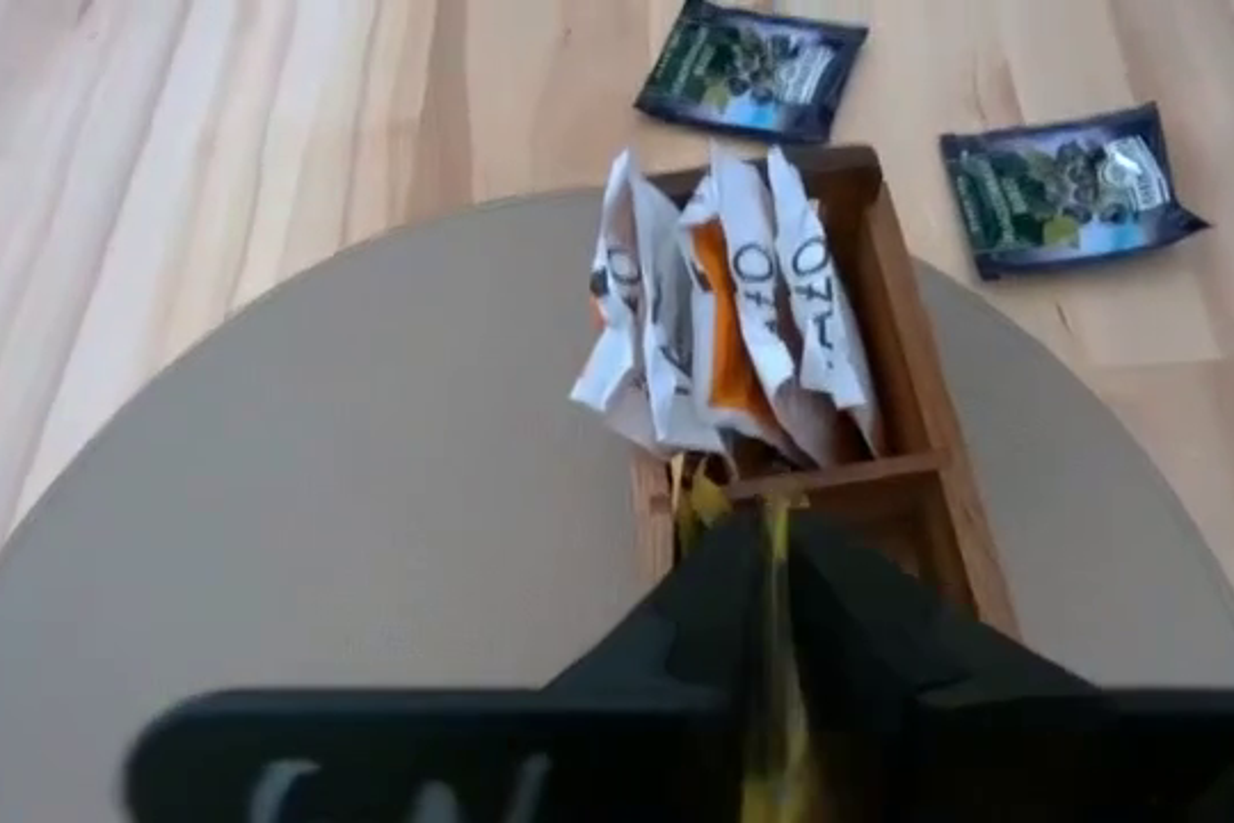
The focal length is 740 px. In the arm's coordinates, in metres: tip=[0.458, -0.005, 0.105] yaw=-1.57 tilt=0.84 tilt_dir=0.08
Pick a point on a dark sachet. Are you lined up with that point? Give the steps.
Dark sachet: pixel (1061, 184)
Where the gripper would land, going straight down: (775, 666)
Error right in the image ≈ 0.105 m
Error up in the image ≈ 0.155 m
Image right, in the arm's axes = (cos(yaw), sin(yaw)) = (cos(-1.57), sin(-1.57)) = (0.001, -1.000)
Image up, in the arm's axes = (-sin(yaw), cos(yaw)) = (1.000, 0.001)
Move = error right × image right + error up × image up = 0.105 × (0.001, -1.000) + 0.155 × (1.000, 0.001) = (0.155, -0.105) m
Target = tip + move = (0.458, -0.005) + (0.155, -0.105) = (0.613, -0.110) m
Distance to move = √(0.155² + (-0.105)²) = 0.187 m
Lined up (within 0.02 m)? 0.187 ≥ 0.02, so no
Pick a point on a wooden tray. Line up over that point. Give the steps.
Wooden tray: pixel (899, 494)
Where the gripper would land, going straight down: (775, 666)
Error right in the image ≈ 0.031 m
Error up in the image ≈ 0.032 m
Image right, in the arm's axes = (cos(yaw), sin(yaw)) = (cos(-1.57), sin(-1.57)) = (0.001, -1.000)
Image up, in the arm's axes = (-sin(yaw), cos(yaw)) = (1.000, 0.001)
Move = error right × image right + error up × image up = 0.031 × (0.001, -1.000) + 0.032 × (1.000, 0.001) = (0.032, -0.031) m
Target = tip + move = (0.458, -0.005) + (0.032, -0.031) = (0.490, -0.036) m
Distance to move = √(0.032² + (-0.031)²) = 0.045 m
Lined up before moving (within 0.02 m)? 0.045 ≥ 0.02, so no
